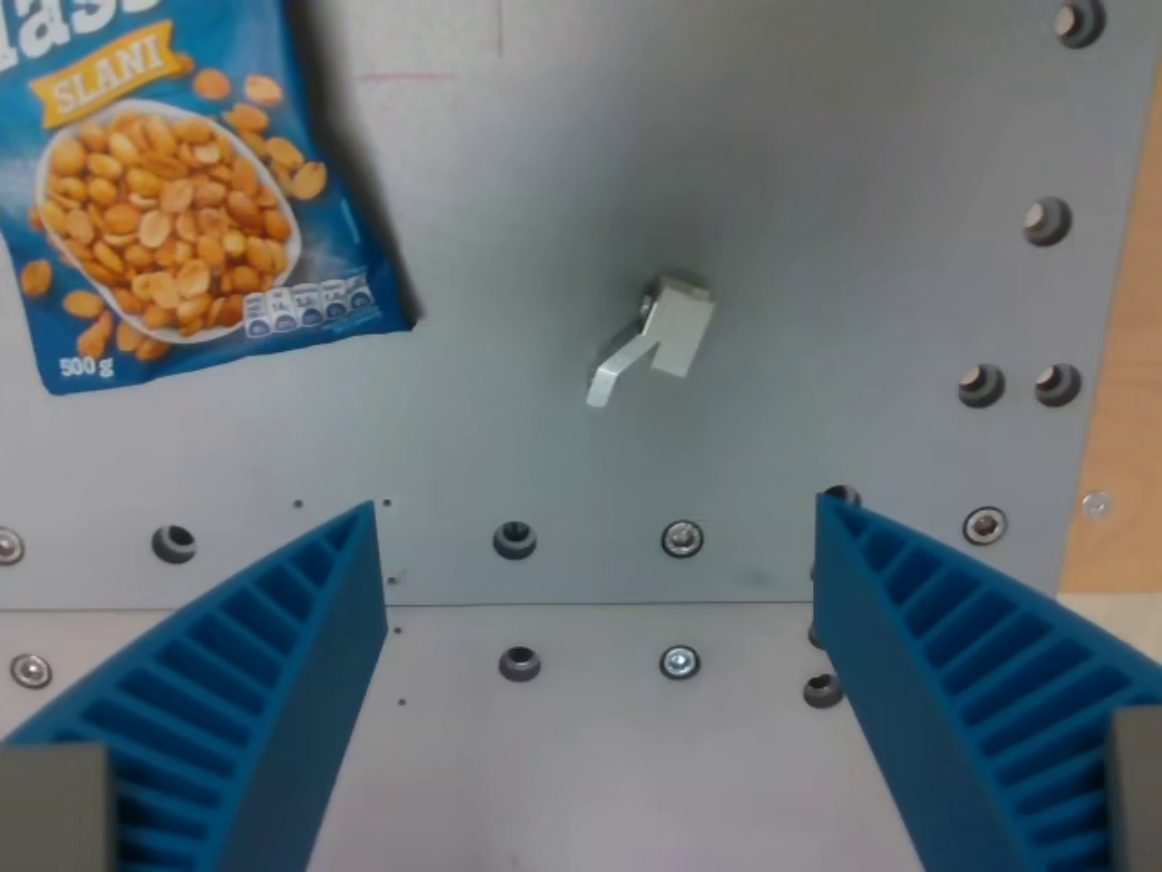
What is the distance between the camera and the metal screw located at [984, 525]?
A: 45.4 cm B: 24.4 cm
A: 45.4 cm
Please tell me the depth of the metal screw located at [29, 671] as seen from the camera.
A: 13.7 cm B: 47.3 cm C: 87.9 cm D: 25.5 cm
B: 47.3 cm
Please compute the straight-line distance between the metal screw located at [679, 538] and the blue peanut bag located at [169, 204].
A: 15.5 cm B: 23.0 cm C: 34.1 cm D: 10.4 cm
B: 23.0 cm
